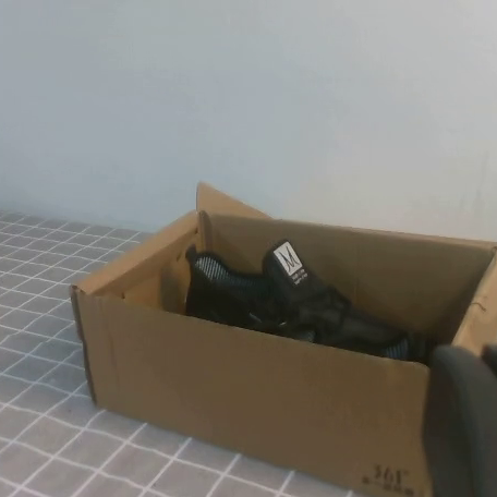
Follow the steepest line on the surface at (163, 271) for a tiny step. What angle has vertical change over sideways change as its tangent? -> 89°
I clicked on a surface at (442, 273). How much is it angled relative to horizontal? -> 89°
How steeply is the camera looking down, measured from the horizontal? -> 23°
